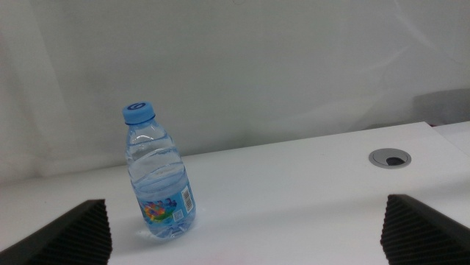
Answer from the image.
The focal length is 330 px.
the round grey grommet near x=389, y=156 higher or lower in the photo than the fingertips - higher
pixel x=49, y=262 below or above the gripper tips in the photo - below
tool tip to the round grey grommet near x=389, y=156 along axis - 14.0 inches
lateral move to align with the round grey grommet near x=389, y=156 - right by 8.7 inches
